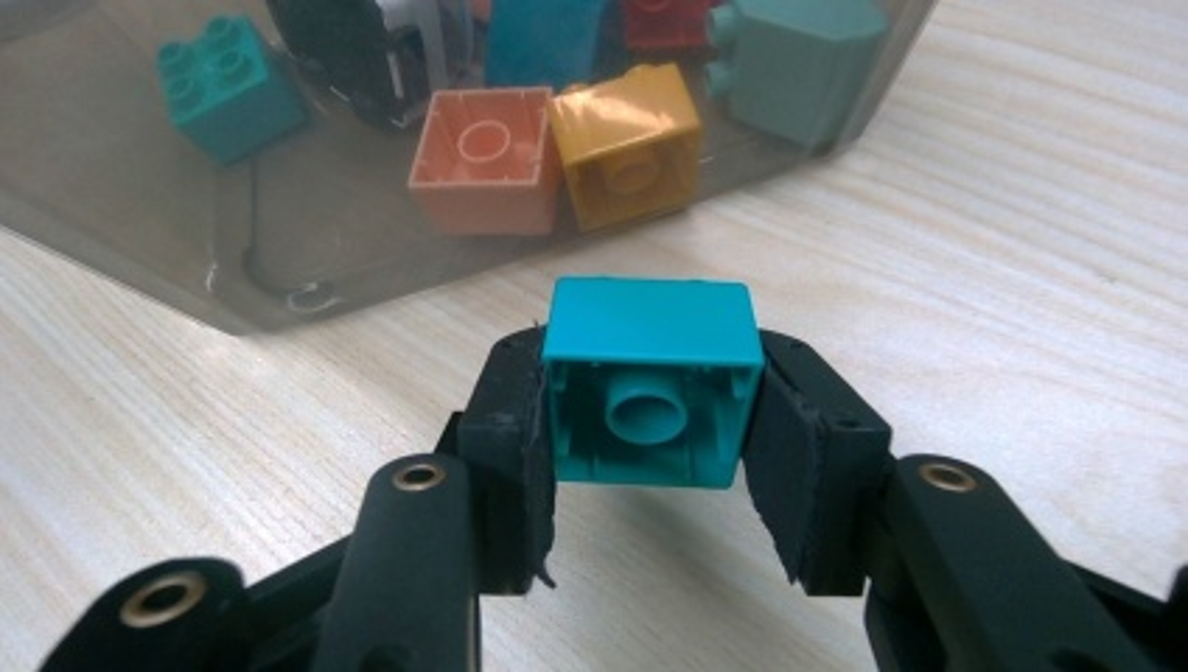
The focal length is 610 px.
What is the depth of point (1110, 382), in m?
0.13
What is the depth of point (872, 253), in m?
0.15
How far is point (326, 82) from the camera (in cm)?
9.7
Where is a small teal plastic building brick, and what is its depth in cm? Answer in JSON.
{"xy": [654, 351], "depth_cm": 8.6}
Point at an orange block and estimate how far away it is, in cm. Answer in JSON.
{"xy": [483, 177], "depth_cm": 13.0}
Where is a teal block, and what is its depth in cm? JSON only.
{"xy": [788, 71], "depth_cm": 13.0}
